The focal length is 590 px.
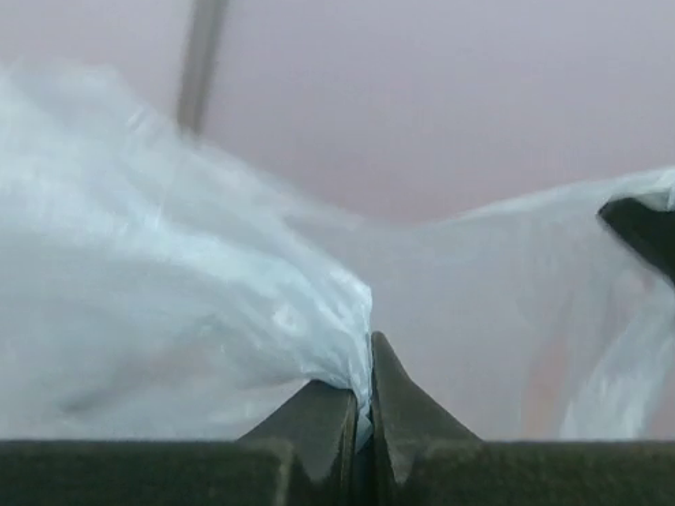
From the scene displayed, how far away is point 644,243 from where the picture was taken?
0.680 feet

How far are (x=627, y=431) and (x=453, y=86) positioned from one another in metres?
0.517

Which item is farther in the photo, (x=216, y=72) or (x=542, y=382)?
(x=216, y=72)

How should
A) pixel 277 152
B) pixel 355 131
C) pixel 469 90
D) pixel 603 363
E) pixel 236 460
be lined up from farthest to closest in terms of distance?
1. pixel 277 152
2. pixel 355 131
3. pixel 469 90
4. pixel 603 363
5. pixel 236 460

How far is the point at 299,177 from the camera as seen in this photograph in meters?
0.824

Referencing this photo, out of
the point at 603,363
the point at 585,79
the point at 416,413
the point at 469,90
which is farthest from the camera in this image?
the point at 469,90

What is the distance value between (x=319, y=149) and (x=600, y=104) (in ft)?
1.162

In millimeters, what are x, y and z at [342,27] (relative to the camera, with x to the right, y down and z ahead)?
(7, -270, 710)

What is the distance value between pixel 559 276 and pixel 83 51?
0.622 meters

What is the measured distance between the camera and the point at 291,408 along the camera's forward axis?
0.093m

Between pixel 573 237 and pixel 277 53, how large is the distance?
623 mm

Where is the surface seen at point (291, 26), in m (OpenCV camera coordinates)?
(-0.058, -0.284, 0.747)

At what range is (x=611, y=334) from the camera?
223 mm

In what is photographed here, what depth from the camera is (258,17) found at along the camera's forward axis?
2.509 ft

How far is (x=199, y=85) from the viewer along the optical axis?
2.747ft

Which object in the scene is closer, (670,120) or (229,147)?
(670,120)

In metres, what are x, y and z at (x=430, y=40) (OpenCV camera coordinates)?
(0.105, -0.240, 0.661)

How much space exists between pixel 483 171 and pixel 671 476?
2.221 ft

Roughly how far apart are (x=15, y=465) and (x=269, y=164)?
82.3 centimetres

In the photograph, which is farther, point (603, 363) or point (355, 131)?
point (355, 131)

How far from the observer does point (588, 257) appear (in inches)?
8.84

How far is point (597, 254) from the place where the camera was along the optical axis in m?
0.223

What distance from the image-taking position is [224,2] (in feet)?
2.565
